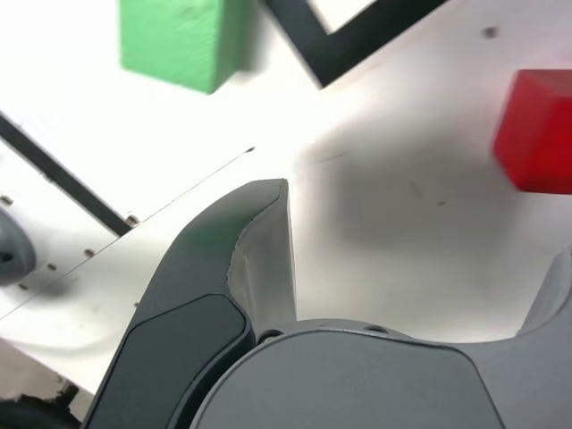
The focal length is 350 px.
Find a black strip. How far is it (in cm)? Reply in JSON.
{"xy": [14, 138], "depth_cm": 22.6}
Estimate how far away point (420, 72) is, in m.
0.162
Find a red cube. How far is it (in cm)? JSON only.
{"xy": [533, 145], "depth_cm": 13.7}
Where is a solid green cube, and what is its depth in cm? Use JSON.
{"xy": [181, 42], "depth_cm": 13.3}
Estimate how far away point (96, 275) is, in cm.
30.0
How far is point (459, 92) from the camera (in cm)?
16.4
